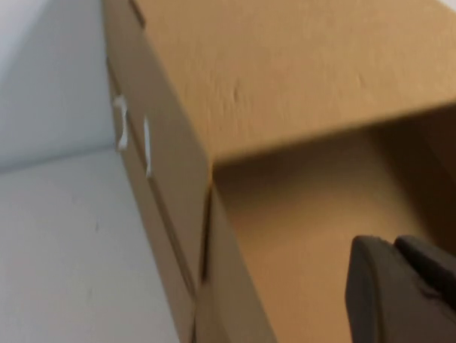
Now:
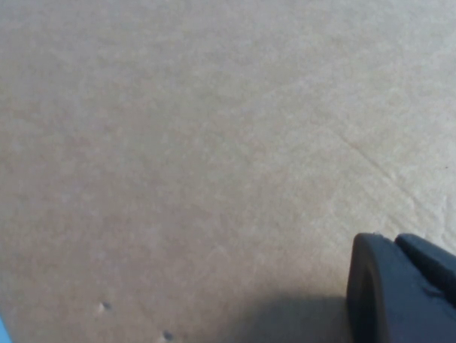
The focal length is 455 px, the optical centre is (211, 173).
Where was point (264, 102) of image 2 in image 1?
[273, 34]
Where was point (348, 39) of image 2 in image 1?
[323, 17]
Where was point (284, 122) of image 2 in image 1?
[279, 40]
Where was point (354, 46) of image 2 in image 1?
[324, 20]
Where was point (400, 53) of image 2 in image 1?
[346, 25]
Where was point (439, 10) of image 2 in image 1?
[379, 12]
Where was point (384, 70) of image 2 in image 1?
[335, 30]
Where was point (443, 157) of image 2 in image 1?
[345, 59]
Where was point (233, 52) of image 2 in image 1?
[266, 16]
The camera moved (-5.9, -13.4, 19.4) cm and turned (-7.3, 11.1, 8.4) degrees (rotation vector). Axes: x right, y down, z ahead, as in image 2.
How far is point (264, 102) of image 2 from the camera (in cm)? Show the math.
Match in image 1: (273, 34)
Lens distortion: small
Without the rotation = (273, 34) rotated by (7.3, -11.1, -8.4) degrees = (159, -33)
Parallax in y = -33 - 102 = -135 px
Pixels from centre = -33 - 173 = -206 px
Depth = (focal length * move down - pixels from centre * move ahead) / parallax = (455 * (-13.4) - (-206) * 19.4) / (-135) = (-6097 - (-3996.4)) / (-135) = -2100.6 / (-135) = 15.6 cm
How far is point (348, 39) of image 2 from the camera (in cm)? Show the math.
Match in image 1: (323, 17)
Lens distortion: small
Without the rotation = (323, 17) rotated by (7.3, -11.1, -8.4) degrees = (208, -55)
Parallax in x = 208 - 348 = -140 px
Pixels from centre = 208 - 211 = -3 px
Depth = (focal length * move right - pixels from centre * move ahead) / parallax = (455 * (-5.9) - (-3) * 19.4) / (-140) = (-2684.5 - (-58.2)) / (-140) = -2626.3 / (-140) = 18.8 cm
